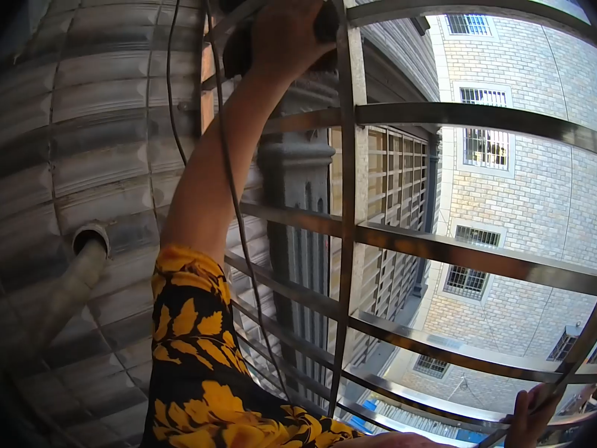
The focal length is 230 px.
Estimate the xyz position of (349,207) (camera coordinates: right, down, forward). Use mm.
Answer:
(50, -16, 220)

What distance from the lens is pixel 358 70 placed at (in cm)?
18.4

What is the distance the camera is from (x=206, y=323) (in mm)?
169

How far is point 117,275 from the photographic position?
0.332 metres

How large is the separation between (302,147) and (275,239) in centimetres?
24.4

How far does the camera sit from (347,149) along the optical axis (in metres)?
0.203

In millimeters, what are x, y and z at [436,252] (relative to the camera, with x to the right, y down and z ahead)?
(119, 25, 172)

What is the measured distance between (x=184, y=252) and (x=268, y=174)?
1.211 feet

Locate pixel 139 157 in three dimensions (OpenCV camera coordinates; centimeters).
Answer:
(-28.6, -11.8, 32.8)

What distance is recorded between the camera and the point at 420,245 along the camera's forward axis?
0.183 meters

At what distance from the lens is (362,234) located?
22.1 cm

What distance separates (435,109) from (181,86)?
0.441 metres

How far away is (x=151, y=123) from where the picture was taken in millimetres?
334

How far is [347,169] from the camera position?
209 mm

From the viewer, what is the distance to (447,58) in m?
4.631

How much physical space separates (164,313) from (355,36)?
1.055 feet
